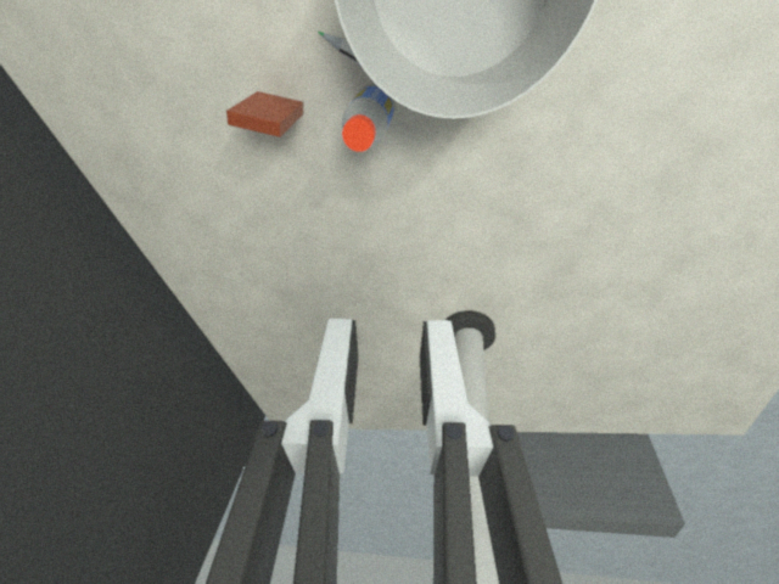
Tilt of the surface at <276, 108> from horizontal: 90 degrees
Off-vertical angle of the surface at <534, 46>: 2 degrees
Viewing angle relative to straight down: 42 degrees
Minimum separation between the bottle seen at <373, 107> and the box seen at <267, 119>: 6 cm
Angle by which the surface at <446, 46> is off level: 0 degrees
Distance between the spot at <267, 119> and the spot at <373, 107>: 11 cm
